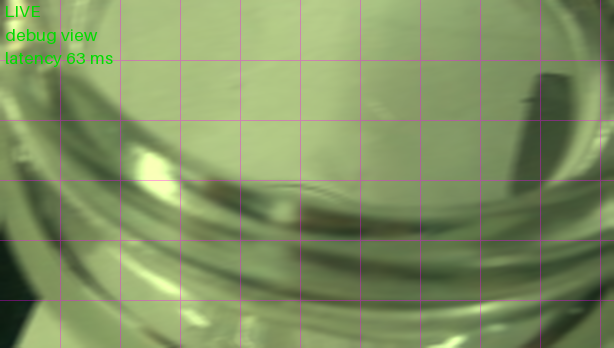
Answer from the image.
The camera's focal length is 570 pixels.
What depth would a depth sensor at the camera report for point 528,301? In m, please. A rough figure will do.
0.08

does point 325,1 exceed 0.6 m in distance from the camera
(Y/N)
N

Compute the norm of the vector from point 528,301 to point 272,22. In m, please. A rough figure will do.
0.19

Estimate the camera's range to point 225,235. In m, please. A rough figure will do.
0.07

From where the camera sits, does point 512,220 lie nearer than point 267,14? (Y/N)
Y

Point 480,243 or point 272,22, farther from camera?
point 272,22

